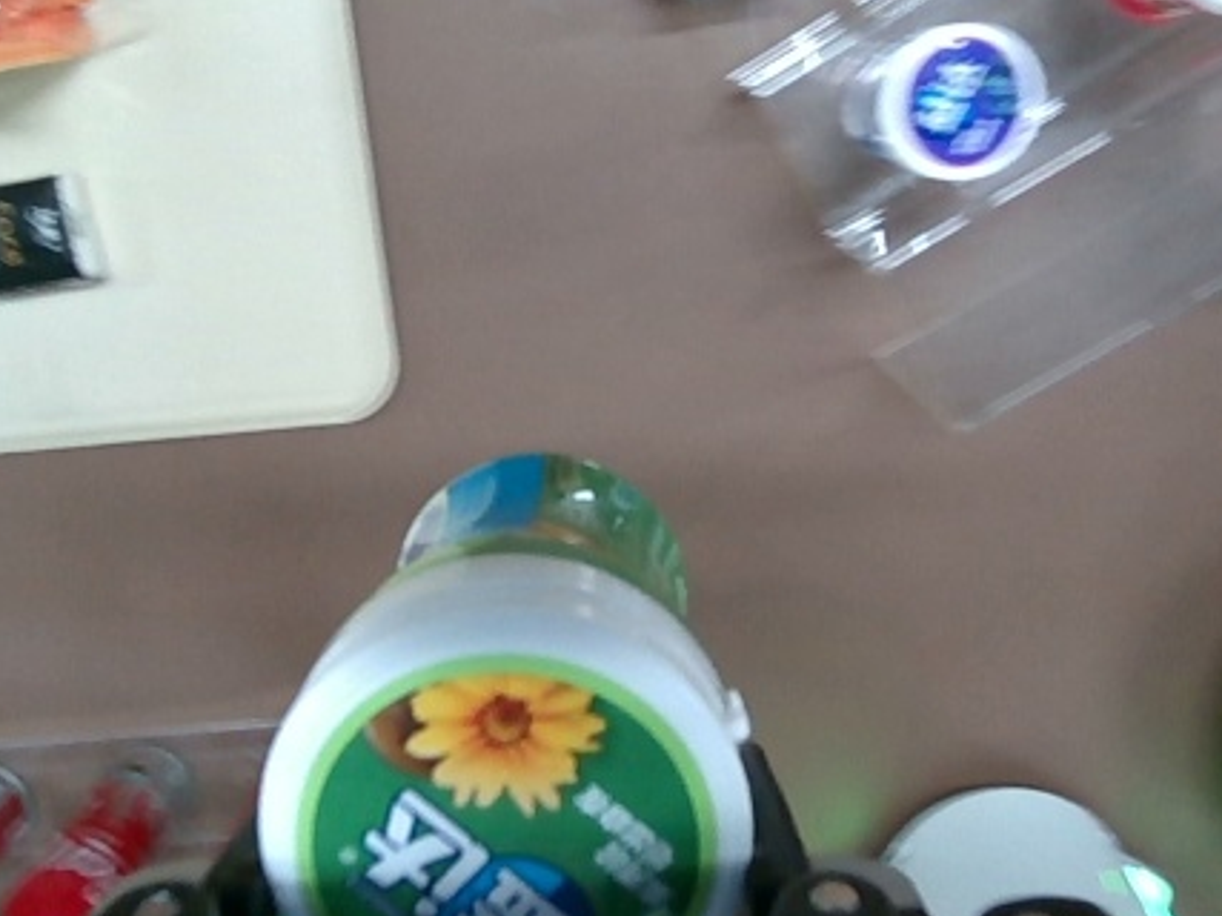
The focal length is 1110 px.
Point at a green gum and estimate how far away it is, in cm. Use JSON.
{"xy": [507, 840], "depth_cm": 11.8}
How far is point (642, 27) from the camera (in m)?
0.548
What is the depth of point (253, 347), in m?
0.588
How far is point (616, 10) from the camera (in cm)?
54.6
